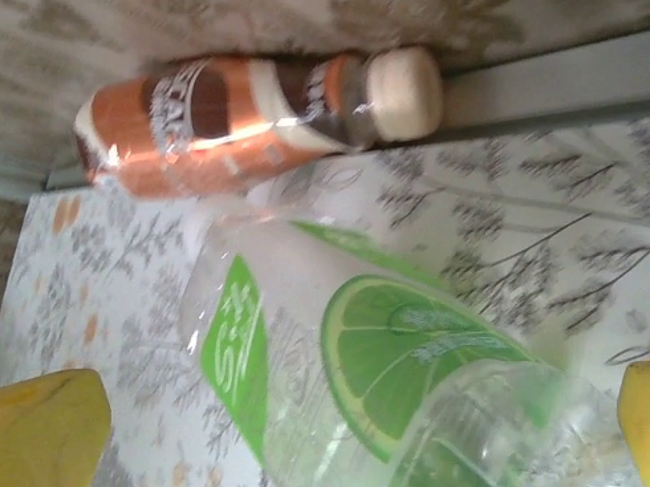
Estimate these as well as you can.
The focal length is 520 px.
To slide the orange-brown bottle near (222, 128) away from the centre of the photo, which side of it should I push, left or right?
=> Right.
After a horizontal flip of the picture, which one should I tell a viewer is the rightmost, the orange-brown bottle near (222, 128) or the green-label bottle near (406, 378)?
=> The orange-brown bottle.
